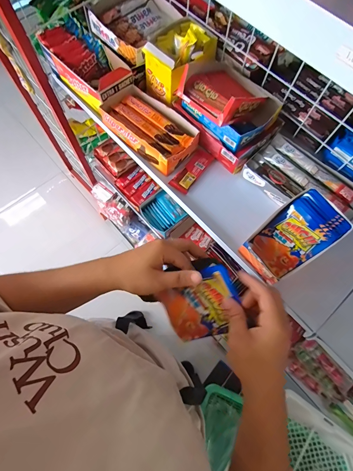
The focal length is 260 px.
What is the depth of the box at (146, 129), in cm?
60.1
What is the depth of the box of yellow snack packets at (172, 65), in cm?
60.0
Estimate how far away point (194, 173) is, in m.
0.592
